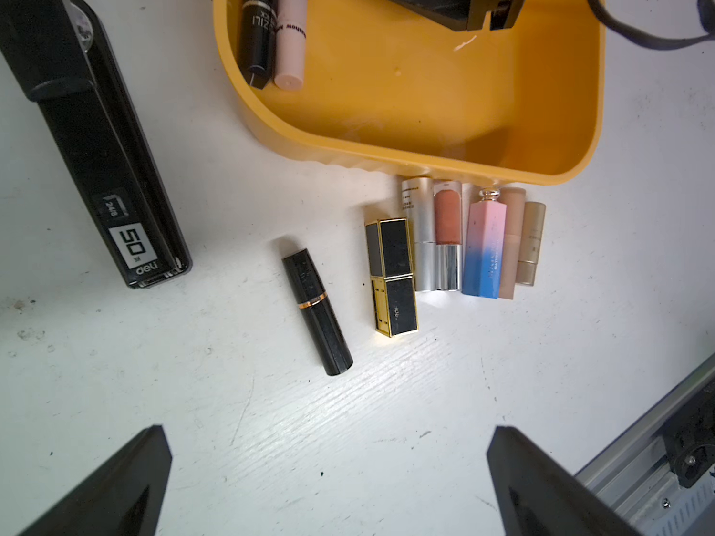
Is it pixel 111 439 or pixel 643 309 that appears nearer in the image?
pixel 111 439

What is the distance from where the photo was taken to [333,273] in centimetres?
22.5

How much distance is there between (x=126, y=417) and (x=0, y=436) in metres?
0.056

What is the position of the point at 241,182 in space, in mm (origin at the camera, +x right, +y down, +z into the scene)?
(-74, -51, 198)

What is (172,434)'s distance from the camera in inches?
7.37

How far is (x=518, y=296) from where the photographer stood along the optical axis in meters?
0.288

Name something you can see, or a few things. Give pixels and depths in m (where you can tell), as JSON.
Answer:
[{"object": "stapler", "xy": [101, 154], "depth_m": 0.135}, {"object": "round black lipstick", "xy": [316, 311], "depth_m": 0.202}, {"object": "orange tray", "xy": [432, 151]}]

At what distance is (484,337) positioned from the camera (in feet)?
0.903

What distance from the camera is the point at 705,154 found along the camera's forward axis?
390 mm

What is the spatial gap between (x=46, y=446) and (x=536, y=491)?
22.9 cm

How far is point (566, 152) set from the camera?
23.4 centimetres

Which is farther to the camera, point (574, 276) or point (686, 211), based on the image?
point (686, 211)

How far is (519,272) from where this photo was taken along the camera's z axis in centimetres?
26.6

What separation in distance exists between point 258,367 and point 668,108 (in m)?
0.483

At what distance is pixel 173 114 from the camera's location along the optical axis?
0.183 metres

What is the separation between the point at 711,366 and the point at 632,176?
0.242 m

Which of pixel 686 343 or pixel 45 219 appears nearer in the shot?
pixel 45 219

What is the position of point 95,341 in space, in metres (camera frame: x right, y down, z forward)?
(-0.147, 0.038, 0.171)
